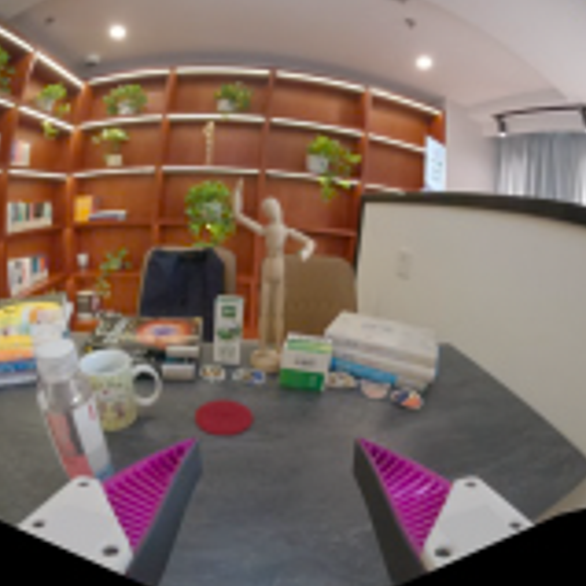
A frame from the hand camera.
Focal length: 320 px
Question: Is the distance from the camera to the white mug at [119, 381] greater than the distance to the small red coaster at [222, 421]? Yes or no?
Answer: no

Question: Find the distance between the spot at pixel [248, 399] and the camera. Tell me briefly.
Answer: Around 19.9 in.

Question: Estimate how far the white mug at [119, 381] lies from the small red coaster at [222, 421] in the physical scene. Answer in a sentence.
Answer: It comes to 6.4 in.

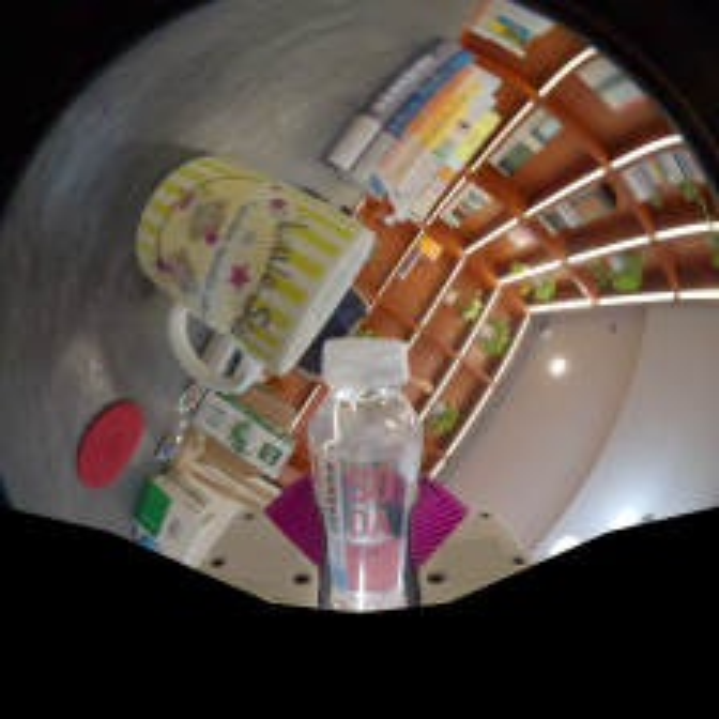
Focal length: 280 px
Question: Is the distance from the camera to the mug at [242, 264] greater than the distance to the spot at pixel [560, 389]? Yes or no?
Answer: no

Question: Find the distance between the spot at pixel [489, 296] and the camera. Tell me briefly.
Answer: Around 91.9 in.

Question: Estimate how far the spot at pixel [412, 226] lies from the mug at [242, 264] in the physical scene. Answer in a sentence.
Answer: It comes to 100.9 in.

